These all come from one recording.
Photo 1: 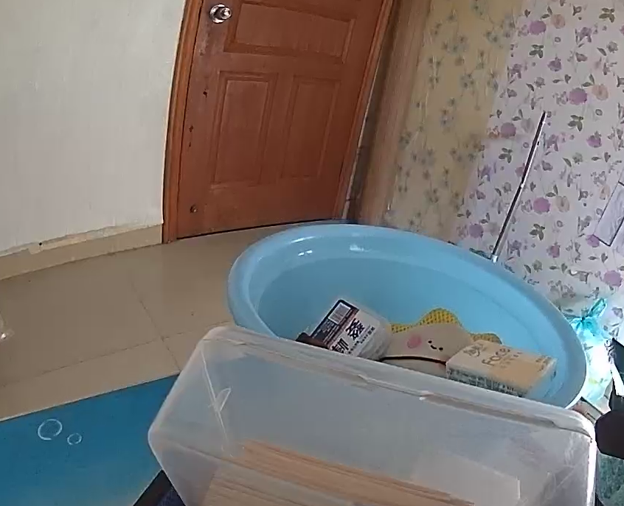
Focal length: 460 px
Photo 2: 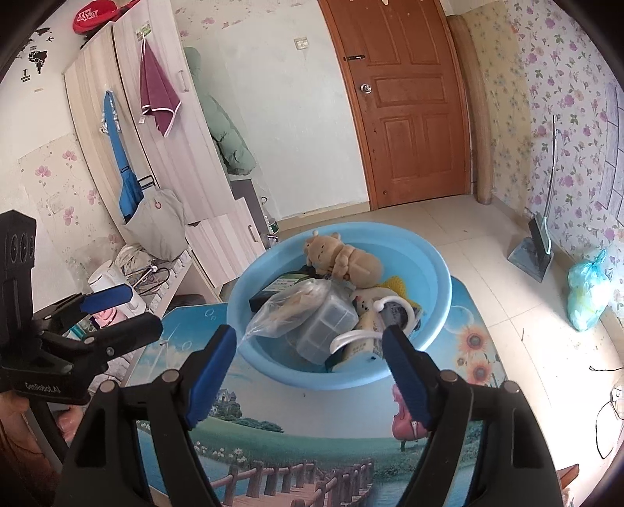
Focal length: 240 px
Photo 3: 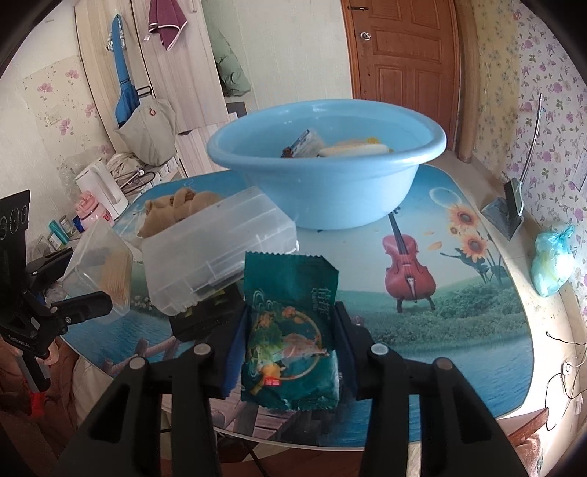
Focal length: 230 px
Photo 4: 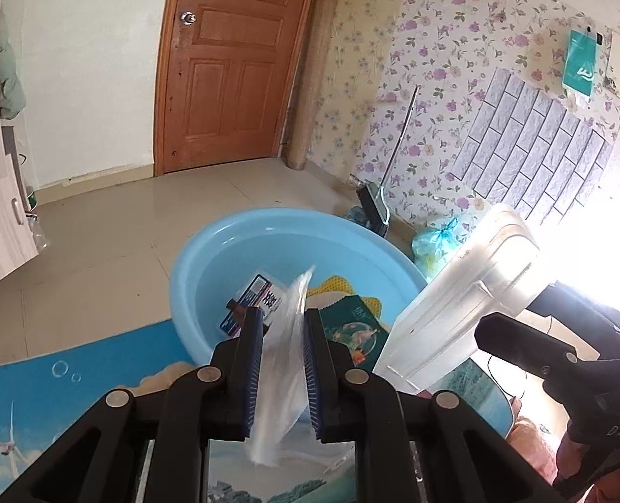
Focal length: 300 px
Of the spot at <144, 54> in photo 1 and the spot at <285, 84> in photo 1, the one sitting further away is the spot at <285, 84> in photo 1.
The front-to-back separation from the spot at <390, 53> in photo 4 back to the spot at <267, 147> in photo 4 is 0.65 metres.
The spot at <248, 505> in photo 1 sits 0.09 metres from the camera.
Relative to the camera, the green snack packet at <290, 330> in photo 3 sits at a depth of 0.10 metres.
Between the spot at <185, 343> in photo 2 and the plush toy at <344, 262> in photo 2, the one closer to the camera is the plush toy at <344, 262> in photo 2.
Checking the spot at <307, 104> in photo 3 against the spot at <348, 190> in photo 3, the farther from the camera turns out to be the spot at <307, 104> in photo 3.
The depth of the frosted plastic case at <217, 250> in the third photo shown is 0.14 metres.
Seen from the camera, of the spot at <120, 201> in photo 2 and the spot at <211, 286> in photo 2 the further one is the spot at <211, 286> in photo 2.
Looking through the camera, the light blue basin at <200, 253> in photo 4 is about 0.27 metres away.
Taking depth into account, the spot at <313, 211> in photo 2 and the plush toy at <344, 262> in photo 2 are 1.50 metres apart.
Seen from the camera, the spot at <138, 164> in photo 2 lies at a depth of 0.75 metres.
